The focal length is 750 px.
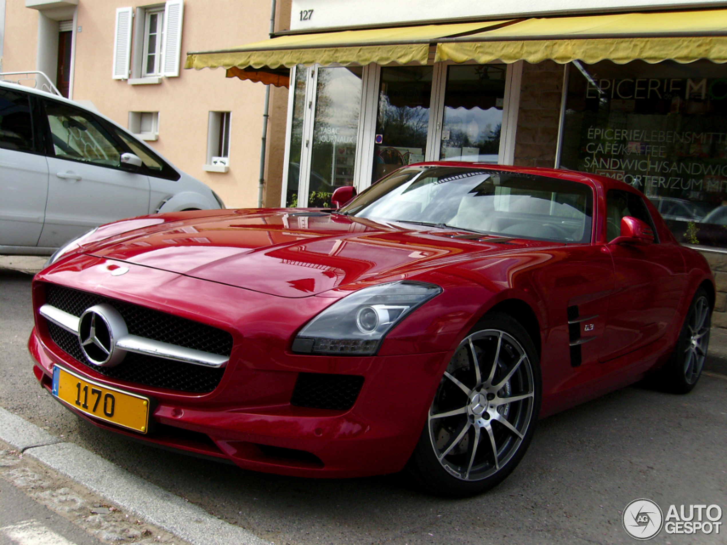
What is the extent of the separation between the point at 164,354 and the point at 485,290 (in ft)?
3.75

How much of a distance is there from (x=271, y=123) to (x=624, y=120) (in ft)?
22.5

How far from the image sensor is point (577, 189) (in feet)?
13.3

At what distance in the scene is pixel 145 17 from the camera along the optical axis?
53.0 ft

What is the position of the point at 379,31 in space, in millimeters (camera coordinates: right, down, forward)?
(200, -2984, 9242)

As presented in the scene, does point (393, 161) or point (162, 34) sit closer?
point (393, 161)

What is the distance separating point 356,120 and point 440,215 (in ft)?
24.3

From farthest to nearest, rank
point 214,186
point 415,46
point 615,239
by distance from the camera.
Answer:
point 214,186
point 415,46
point 615,239

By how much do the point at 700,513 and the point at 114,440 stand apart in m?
2.36

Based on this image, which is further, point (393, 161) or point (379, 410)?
point (393, 161)

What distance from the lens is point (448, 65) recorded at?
9969 millimetres

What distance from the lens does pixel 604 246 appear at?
3742mm

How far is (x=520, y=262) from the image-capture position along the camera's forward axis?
301cm

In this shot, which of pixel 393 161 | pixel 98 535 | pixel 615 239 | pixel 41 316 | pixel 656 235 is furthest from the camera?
pixel 393 161

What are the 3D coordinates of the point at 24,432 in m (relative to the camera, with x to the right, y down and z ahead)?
(-1.39, 0.66, 3.07)

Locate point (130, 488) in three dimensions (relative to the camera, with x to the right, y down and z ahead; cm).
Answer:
(-81, 75, 261)

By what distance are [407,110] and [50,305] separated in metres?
8.14

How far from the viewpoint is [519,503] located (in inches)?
111

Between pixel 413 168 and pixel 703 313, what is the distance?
2.24 meters

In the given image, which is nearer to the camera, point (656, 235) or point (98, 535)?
point (98, 535)

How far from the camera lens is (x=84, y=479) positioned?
104 inches

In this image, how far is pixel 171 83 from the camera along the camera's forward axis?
15422 mm

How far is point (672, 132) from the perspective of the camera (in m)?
8.36
